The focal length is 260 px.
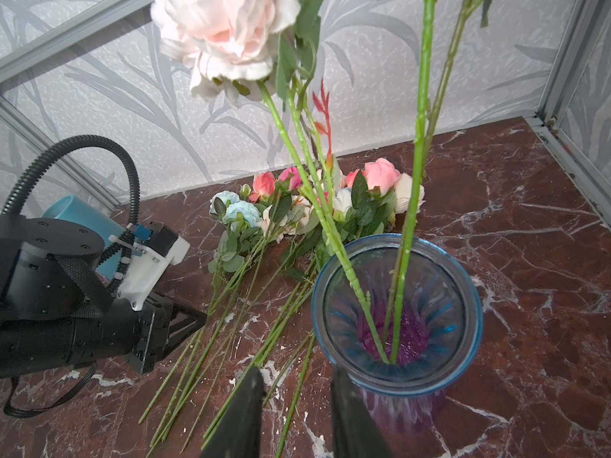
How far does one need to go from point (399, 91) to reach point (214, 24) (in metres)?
0.543

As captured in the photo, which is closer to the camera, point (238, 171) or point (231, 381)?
point (231, 381)

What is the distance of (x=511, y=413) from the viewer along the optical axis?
0.285 m

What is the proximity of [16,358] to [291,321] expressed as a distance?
0.307 metres

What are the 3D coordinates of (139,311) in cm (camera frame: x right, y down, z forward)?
(-18.1, 8.5, 27.2)

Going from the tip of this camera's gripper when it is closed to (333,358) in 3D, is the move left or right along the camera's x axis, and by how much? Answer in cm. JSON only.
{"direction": "right", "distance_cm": 2.2}

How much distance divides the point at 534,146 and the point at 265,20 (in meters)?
0.565

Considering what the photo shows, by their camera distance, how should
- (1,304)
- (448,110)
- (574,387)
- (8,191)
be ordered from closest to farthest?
1. (1,304)
2. (574,387)
3. (448,110)
4. (8,191)

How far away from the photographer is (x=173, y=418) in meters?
0.374

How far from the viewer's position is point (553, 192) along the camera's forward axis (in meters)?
0.420

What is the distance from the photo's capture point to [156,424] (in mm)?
379

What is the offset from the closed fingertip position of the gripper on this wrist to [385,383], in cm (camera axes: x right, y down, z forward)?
(5.0, 3.0, 5.2)

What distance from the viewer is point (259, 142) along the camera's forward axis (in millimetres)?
668

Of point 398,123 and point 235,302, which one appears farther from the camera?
point 398,123

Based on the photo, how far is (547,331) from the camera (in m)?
0.319

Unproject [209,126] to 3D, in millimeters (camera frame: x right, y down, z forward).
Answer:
(-244, -243, 642)

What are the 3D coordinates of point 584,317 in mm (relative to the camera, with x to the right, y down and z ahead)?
(326, 97, 318)

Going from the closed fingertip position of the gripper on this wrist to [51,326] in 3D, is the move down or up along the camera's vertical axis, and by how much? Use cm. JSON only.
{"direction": "down", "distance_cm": 2.7}

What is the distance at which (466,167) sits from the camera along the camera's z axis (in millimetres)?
498

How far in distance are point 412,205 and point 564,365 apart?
0.298 m

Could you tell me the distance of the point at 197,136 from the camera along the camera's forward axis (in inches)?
26.23

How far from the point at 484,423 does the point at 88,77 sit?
0.911 metres

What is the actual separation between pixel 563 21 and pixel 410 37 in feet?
0.789

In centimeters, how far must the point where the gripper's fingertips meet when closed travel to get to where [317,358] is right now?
30.5

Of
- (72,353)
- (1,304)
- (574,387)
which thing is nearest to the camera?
(1,304)

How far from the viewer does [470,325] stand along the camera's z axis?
0.150m

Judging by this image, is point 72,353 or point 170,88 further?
point 170,88
